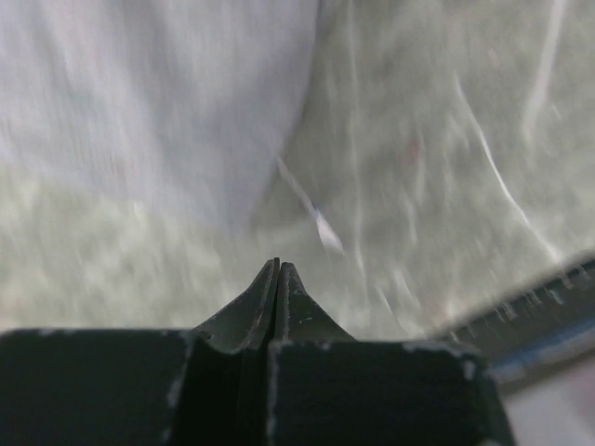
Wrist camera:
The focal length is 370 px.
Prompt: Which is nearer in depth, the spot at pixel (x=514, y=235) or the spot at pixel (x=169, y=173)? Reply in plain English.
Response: The spot at pixel (x=169, y=173), it seems.

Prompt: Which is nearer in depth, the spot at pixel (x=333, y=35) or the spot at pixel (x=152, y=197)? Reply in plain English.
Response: The spot at pixel (x=333, y=35), it seems.

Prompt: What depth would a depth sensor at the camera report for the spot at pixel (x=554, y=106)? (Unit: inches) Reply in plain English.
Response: The camera is 6.2 inches from the spot at pixel (x=554, y=106).

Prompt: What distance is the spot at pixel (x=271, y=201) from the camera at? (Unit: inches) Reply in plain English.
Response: The spot at pixel (x=271, y=201) sits about 6.3 inches away.

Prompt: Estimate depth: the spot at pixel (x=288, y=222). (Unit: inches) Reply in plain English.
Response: Looks like 6.6 inches.

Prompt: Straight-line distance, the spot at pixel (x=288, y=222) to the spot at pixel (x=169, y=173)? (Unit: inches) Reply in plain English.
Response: Around 2.2 inches.

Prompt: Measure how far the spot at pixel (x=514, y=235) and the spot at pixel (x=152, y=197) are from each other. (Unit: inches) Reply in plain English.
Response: My estimate is 7.3 inches.

